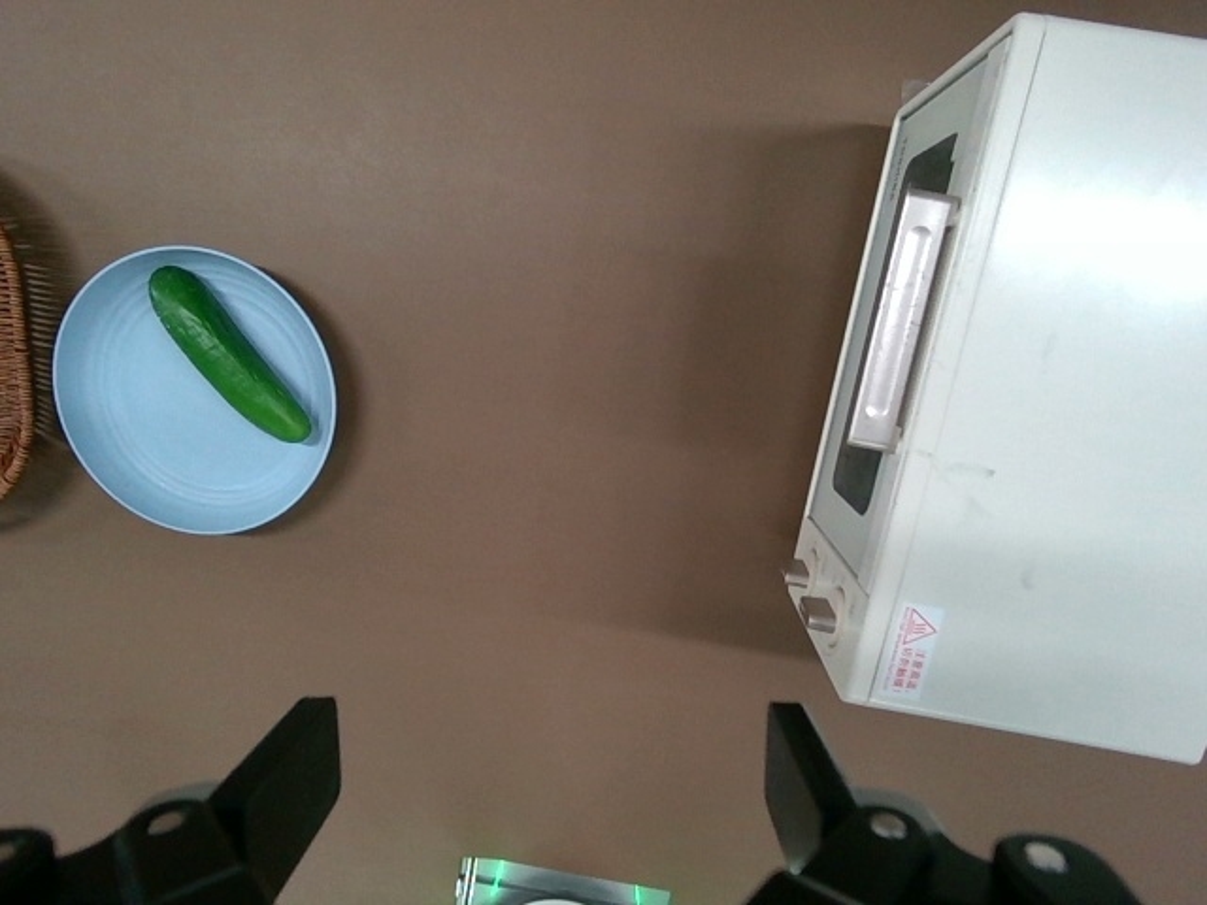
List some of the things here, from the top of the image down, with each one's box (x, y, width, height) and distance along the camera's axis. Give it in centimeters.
white toaster oven: [786, 15, 421, 747]; 37.4 cm
brown wicker basket: [0, 228, 34, 270]; 57.4 cm
blue plate: [53, 247, 283, 287]; 58.5 cm
green cucumber: [149, 266, 164, 177]; 53.4 cm

